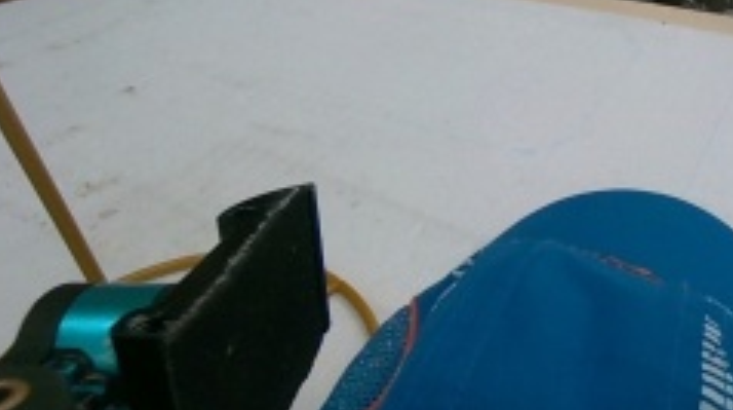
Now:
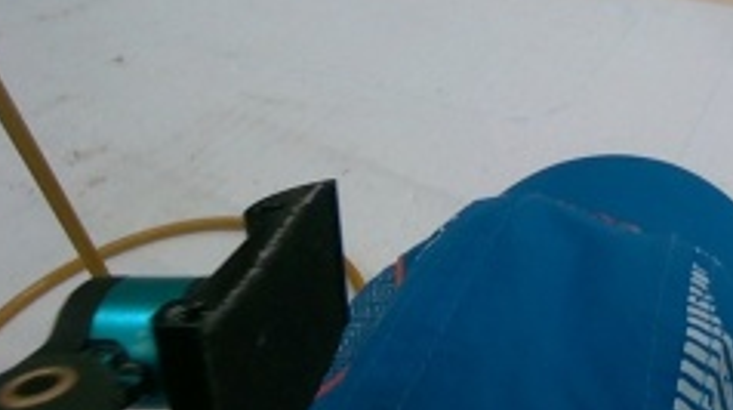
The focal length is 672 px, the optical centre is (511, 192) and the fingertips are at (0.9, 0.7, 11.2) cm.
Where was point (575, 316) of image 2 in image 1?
[592, 372]
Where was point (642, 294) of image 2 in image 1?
[656, 348]
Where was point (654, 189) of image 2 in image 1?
[662, 225]
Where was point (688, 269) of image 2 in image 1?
[701, 323]
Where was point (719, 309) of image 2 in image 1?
[731, 365]
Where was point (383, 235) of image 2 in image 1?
[391, 270]
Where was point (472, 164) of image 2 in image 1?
[480, 197]
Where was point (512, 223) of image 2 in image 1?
[528, 274]
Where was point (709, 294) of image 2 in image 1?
[722, 349]
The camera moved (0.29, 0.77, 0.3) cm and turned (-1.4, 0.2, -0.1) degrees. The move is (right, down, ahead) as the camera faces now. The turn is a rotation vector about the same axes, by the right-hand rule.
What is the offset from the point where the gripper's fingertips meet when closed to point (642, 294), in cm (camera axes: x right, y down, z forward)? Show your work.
Same point in image 1: (656, 348)
Lens distortion: small
Corrected for the turn = (656, 348) rotated by (1.4, -0.2, 0.1) degrees = (653, 331)
Parallax in y = 331 - 294 = 37 px
Pixels from centre = 331 - 192 = 139 px
Depth = (focal length × move down - pixels from centre × move ahead) / parallax = (672 × 0.77 - 139 × 0.3) / 37 = (517.44 - 41.7) / 37 = 475.74 / 37 = 12.9 cm
Right of the camera = (x - centre x) × depth / focal length = (642 - 511) × 12.9 / 672 = 2.5 cm
Down from the camera = (y - centre y) × depth / focal length = (294 - 192) × 12.9 / 672 = 2.0 cm
Offset = (right, down, depth) - fingertips = (2.5, 2.0, 12.9) - (0.9, 0.7, 11.2) = (1.6, 1.3, 1.7) cm
Between the fingers? maybe
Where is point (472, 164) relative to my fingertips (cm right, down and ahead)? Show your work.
Same point in image 1: (480, 197)
Lens distortion: small, but the shift is too small to rely on once the turn is undone
Depth by eye ≈ 33.9 cm
Right of the camera = (x - centre x) × depth / focal length = (472 - 511) × 33.9 / 672 = -2.0 cm
Down from the camera = (y - centre y) × depth / focal length = (164 - 192) × 33.9 / 672 = -1.4 cm
Offset = (right, down, depth) - fingertips = (-2.0, -1.4, 33.9) - (0.9, 0.7, 11.2) = (-2.9, -2.1, 22.7) cm
Between the fingers? no
